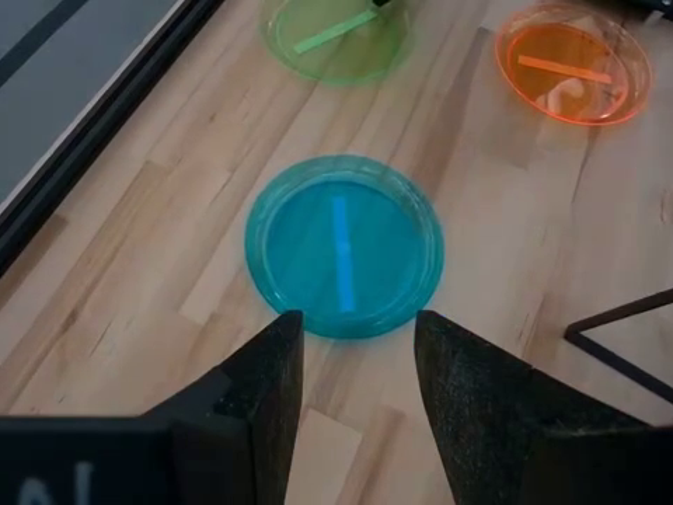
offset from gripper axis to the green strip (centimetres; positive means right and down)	[+0.0, -11.6]
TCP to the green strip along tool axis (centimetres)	41.6
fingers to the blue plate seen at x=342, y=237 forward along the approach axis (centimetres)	26.0
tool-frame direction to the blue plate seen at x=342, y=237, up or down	down
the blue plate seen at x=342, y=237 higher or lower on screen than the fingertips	higher
